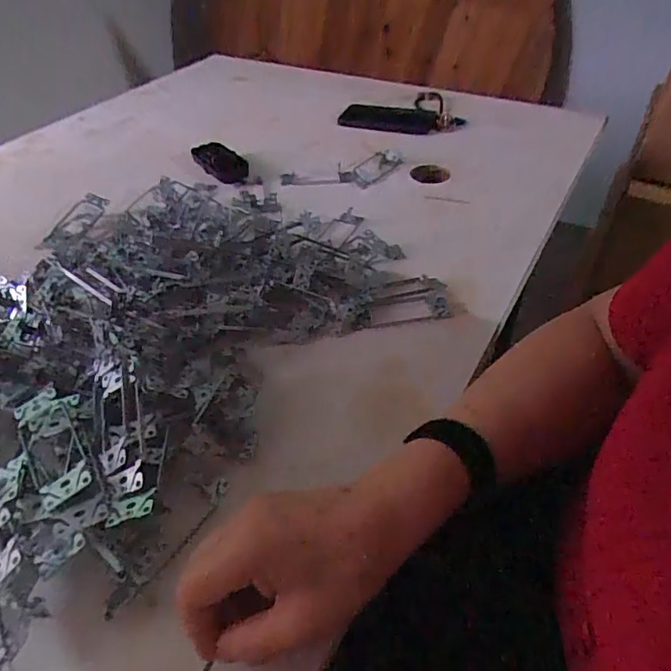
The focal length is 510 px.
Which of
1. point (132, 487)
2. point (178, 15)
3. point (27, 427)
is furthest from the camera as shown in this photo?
point (178, 15)

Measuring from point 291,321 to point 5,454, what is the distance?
27.4cm

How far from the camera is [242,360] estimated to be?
49.0 cm

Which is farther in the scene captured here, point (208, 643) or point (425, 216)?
point (425, 216)

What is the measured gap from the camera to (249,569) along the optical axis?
0.273 meters

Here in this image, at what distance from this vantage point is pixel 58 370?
446 millimetres

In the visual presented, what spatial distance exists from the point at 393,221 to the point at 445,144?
0.218 meters

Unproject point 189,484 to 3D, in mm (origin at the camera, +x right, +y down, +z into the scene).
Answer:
(-113, 116, 394)

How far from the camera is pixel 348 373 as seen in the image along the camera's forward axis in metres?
0.486

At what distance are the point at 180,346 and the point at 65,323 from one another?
0.325 feet

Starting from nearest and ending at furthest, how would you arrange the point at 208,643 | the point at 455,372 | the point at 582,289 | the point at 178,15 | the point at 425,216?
the point at 208,643, the point at 455,372, the point at 425,216, the point at 582,289, the point at 178,15

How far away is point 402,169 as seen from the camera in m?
0.745

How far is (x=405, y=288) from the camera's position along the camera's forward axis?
55.3 centimetres

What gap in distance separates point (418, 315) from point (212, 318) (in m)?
0.210

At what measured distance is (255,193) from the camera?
0.709 m

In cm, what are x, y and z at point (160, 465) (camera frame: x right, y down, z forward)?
(-12.9, 9.6, 37.4)

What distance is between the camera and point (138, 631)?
32.8cm

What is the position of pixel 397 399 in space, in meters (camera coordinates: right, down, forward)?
(0.056, 0.058, 0.462)

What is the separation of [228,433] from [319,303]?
17.0 cm

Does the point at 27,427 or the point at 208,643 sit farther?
the point at 27,427

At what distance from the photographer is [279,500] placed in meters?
0.303

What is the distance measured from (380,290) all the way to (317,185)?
0.251 meters

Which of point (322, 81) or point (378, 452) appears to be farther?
point (322, 81)
